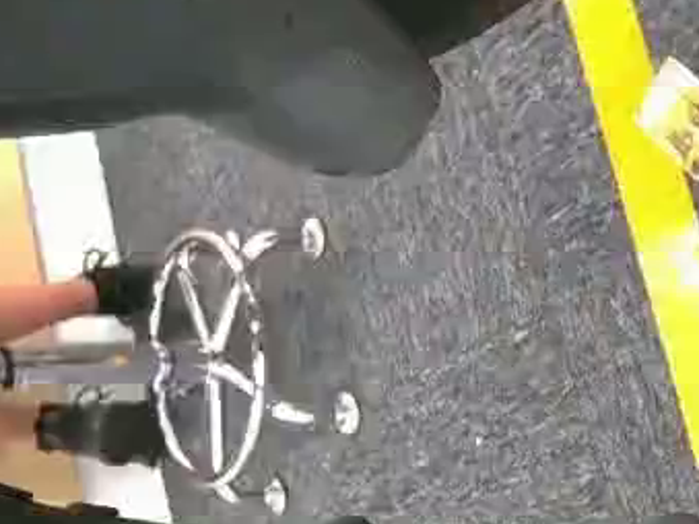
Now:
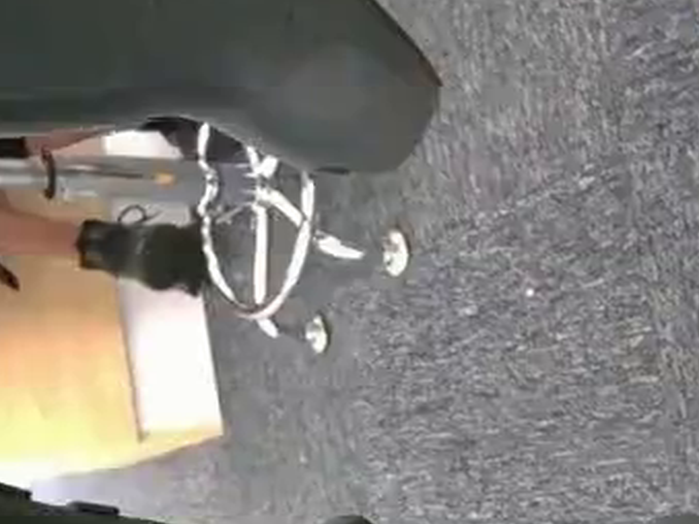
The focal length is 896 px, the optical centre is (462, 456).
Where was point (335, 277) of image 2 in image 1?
[289, 441]
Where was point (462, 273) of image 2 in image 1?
[413, 427]
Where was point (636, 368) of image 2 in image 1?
[586, 505]
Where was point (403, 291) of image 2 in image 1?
[356, 449]
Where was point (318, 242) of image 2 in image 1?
[271, 409]
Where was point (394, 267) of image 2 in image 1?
[347, 426]
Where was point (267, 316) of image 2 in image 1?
[225, 483]
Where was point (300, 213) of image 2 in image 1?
[252, 383]
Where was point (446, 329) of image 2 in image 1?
[401, 481]
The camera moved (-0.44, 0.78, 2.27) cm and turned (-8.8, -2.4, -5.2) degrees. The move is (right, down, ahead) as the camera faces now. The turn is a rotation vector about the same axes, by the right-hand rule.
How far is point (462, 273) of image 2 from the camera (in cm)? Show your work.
In image 1: (413, 427)
Lens distortion: small
Without the rotation = (413, 427) rotated by (8.8, 2.4, 5.2) degrees = (459, 285)
Shift in y = 285 − 273 = 12 px
Pixels from centre = 285 − 456 = -171 px
Depth = (focal length × move down − pixels from centre × move ahead) / shift = (896 × 0.78 − (-171) × 2.27) / 12 = (698.88 − (-388.17)) / 12 = 1087.05 / 12 = 90.6 cm
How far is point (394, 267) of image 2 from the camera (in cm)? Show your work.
In image 1: (347, 426)
Lens distortion: small
Without the rotation = (347, 426) rotated by (8.8, 2.4, 5.2) degrees = (393, 278)
Shift in y = 278 − 267 = 11 px
Pixels from centre = 278 − 456 = -178 px
Depth = (focal length × move down − pixels from centre × move ahead) / shift = (896 × 0.78 − (-178) × 2.27) / 11 = (698.88 − (-404.06)) / 11 = 1102.94 / 11 = 100.3 cm
